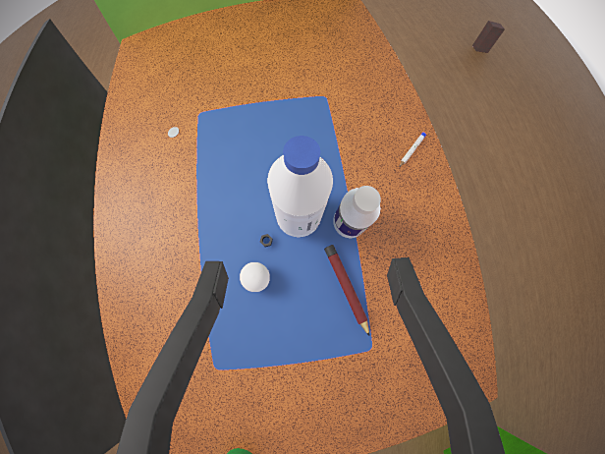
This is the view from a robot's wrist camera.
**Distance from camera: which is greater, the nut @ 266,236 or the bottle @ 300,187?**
the nut

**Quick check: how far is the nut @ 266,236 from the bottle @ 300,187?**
15.9 cm

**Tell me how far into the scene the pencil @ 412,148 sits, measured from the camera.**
42.6 cm

